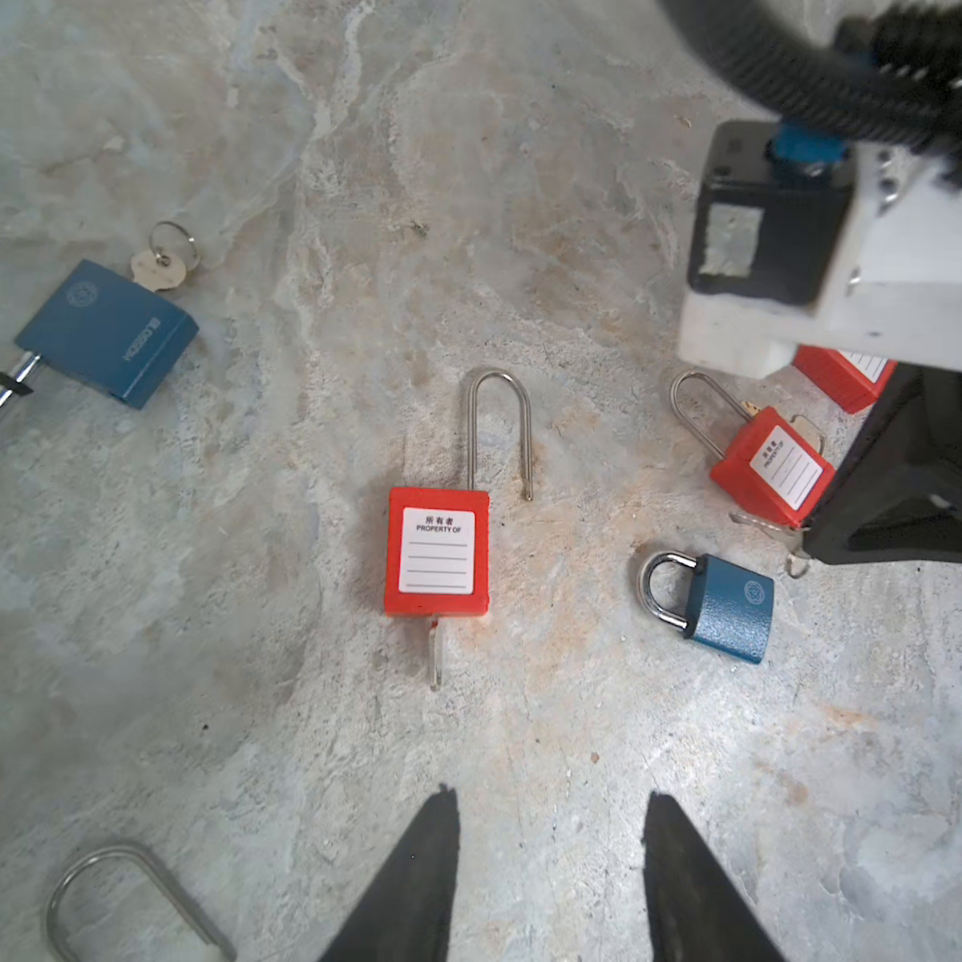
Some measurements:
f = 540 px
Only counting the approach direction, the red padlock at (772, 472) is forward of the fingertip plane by 6.7 inches.
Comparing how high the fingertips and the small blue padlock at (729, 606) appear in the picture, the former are lower.
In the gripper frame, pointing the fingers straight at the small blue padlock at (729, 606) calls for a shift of 3.2 inches to the right and 2.1 inches down.
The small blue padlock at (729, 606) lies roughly 6.4 inches from the fingertips.
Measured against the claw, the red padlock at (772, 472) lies right.
